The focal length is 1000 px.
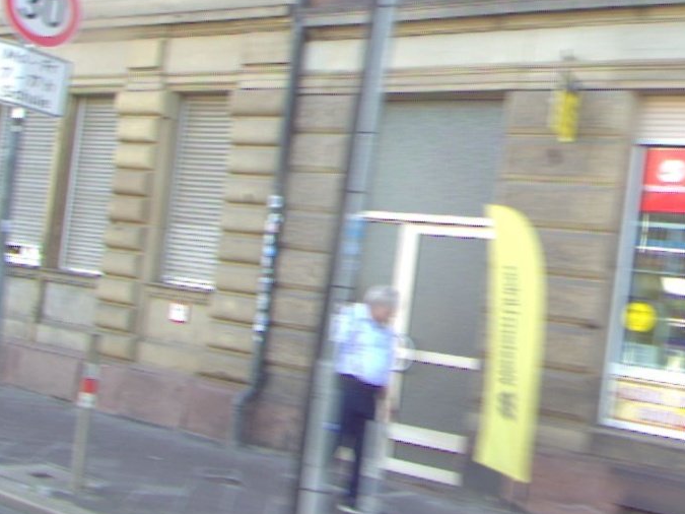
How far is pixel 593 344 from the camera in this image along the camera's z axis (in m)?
7.53

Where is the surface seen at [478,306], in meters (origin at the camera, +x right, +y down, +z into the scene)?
(1.18, 0.40, 8.56)

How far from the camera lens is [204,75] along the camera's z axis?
433 inches

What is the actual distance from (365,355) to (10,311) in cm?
698

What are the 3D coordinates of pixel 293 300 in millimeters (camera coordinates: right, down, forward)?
(-426, 401, 9715)

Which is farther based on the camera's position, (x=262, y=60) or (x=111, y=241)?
(x=111, y=241)

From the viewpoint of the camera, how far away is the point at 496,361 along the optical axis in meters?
7.11

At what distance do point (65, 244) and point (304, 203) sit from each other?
13.6 feet

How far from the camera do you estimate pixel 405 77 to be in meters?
9.14

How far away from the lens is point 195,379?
10.6 m

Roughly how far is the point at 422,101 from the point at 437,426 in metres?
2.82

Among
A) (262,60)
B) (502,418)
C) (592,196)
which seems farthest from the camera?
(262,60)

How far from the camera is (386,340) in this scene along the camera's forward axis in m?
7.39

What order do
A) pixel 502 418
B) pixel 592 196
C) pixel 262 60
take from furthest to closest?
1. pixel 262 60
2. pixel 592 196
3. pixel 502 418

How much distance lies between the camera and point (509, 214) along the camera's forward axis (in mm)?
7201

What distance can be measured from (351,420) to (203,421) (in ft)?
11.1

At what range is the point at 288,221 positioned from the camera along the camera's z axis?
9878mm

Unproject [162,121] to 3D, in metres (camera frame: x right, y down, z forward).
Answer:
(-1.84, -1.37, 11.39)

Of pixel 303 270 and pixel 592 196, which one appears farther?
pixel 303 270

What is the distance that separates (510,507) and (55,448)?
394 cm

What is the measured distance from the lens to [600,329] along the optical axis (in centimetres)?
753

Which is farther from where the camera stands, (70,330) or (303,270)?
(70,330)

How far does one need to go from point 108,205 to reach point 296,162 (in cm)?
289
